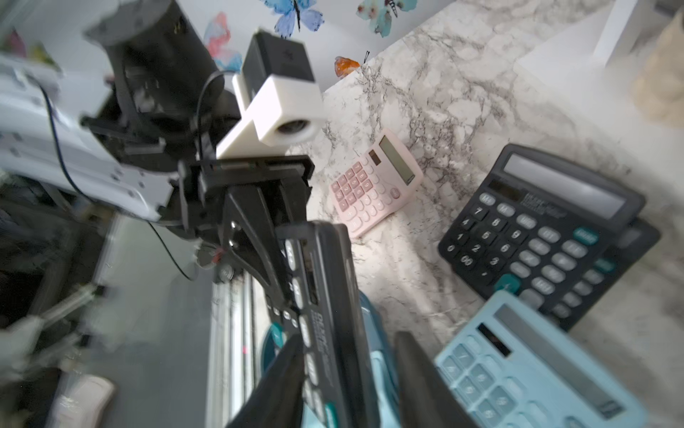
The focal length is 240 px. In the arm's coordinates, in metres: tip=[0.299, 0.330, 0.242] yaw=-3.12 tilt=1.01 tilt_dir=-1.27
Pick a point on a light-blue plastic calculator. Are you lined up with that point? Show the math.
Light-blue plastic calculator: at (523, 378)
Going straight down, the gripper lands at: (358, 349)
Offset right in the picture: about 0.090 m
Offset up in the picture: about -0.020 m
Picture right, in the arm's axes = (cos(yaw), sin(yaw)) = (cos(-3.12), sin(-3.12)) = (-1.000, -0.022)
Picture up, in the arm's axes = (-sin(yaw), cos(yaw)) = (0.022, -1.000)
Move = offset right * picture right + offset up * picture up = 0.090 * (-1.000, -0.022) + (-0.020) * (0.022, -1.000) = (-0.090, 0.018) m
New position = tip + move = (0.299, 0.330) + (-0.090, 0.018) = (0.209, 0.348) m
Length of the move = sqrt((-0.090)^2 + 0.018^2) = 0.092 m
Lined up (within 0.02 m)? 0.092 >= 0.02, so no
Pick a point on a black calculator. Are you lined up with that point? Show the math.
Black calculator: at (540, 223)
Going straight down, the gripper lands at: (358, 349)
Offset right in the picture: about 0.135 m
Offset up in the picture: about 0.106 m
Picture right, in the arm's axes = (cos(yaw), sin(yaw)) = (cos(-3.12), sin(-3.12)) = (-1.000, -0.022)
Picture up, in the arm's axes = (-sin(yaw), cos(yaw)) = (0.022, -1.000)
Move = offset right * picture right + offset up * picture up = 0.135 * (-1.000, -0.022) + 0.106 * (0.022, -1.000) = (-0.133, -0.109) m
New position = tip + move = (0.299, 0.330) + (-0.133, -0.109) = (0.166, 0.221) m
Length of the move = sqrt((-0.133)^2 + (-0.109)^2) = 0.172 m
Lined up (within 0.02 m)? 0.172 >= 0.02, so no
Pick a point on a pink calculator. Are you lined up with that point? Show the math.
Pink calculator: at (381, 180)
Going straight down, the gripper lands at: (358, 349)
Offset right in the picture: about -0.030 m (measured in the arm's xy plane; from this camera angle, the point appears right of the landing spot)
Offset up in the picture: about 0.221 m
Picture right, in the arm's axes = (cos(yaw), sin(yaw)) = (cos(-3.12), sin(-3.12)) = (-1.000, -0.022)
Picture up, in the arm's axes = (-sin(yaw), cos(yaw)) = (0.022, -1.000)
Move = offset right * picture right + offset up * picture up = -0.030 * (-1.000, -0.022) + 0.221 * (0.022, -1.000) = (0.035, -0.220) m
New position = tip + move = (0.299, 0.330) + (0.035, -0.220) = (0.334, 0.110) m
Length of the move = sqrt(0.035^2 + (-0.220)^2) = 0.223 m
Lined up (within 0.02 m)? 0.223 >= 0.02, so no
